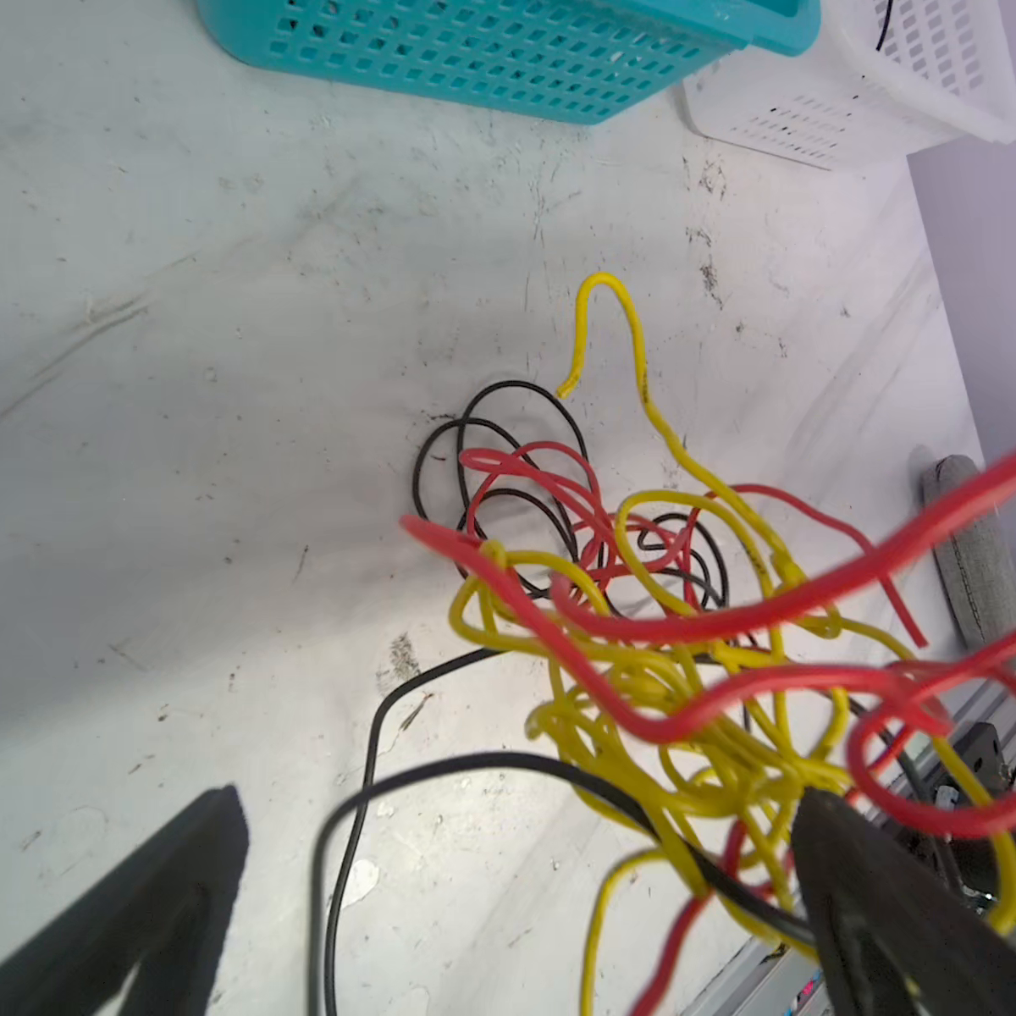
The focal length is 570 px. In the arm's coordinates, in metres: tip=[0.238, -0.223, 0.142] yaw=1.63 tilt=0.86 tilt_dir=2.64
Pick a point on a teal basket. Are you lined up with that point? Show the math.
Teal basket: pixel (571, 61)
Where the gripper would land if it went straight down: (326, 736)
Error right in the image ≈ 0.066 m
Error up in the image ≈ 0.249 m
Image right, in the arm's axes = (cos(yaw), sin(yaw)) = (cos(1.63), sin(1.63)) = (-0.059, 0.998)
Image up, in the arm's axes = (-sin(yaw), cos(yaw)) = (-0.998, -0.059)
Move = error right * image right + error up * image up = 0.066 * (-0.059, 0.998) + 0.249 * (-0.998, -0.059) = (-0.252, 0.051) m
Target = tip + move = (0.238, -0.223) + (-0.252, 0.051) = (-0.014, -0.172) m
Distance to move = sqrt((-0.252)^2 + 0.051^2) = 0.257 m
Lined up (within 0.02 m)? 0.257 >= 0.02, so no
